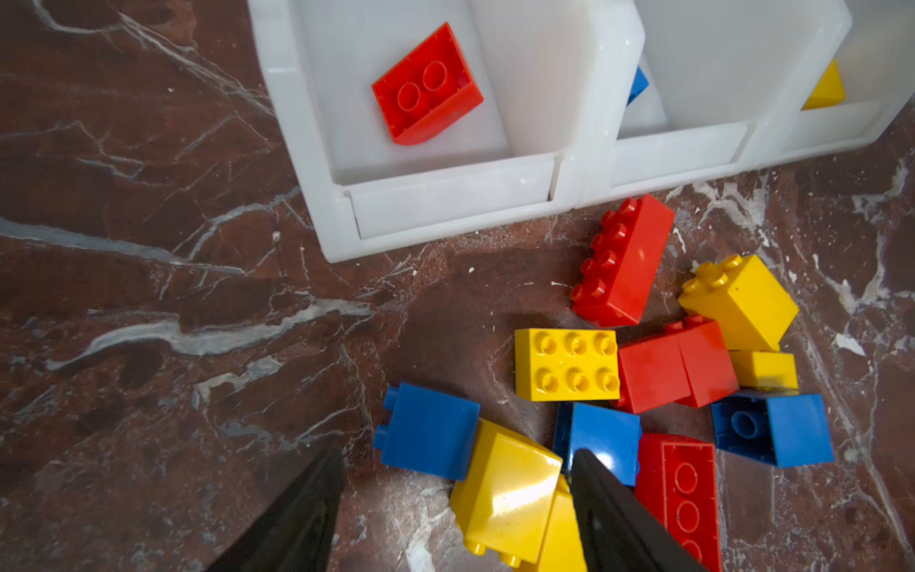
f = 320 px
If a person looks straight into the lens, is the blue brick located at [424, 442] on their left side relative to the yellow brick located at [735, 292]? no
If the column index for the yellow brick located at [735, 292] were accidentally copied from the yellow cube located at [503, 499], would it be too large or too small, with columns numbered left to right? too small
